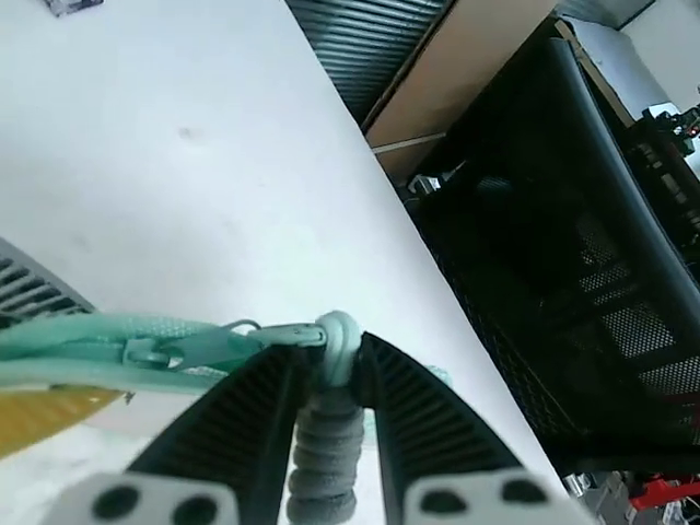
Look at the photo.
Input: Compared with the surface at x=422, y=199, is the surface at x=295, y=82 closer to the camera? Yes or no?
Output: yes
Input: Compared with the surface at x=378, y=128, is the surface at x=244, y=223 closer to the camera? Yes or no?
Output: yes
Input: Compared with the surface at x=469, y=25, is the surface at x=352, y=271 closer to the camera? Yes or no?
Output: yes
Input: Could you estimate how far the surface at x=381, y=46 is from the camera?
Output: 104.7cm
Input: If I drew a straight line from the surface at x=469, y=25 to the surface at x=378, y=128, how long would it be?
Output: 32.1cm
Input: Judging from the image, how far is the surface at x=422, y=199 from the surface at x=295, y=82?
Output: 26.9cm
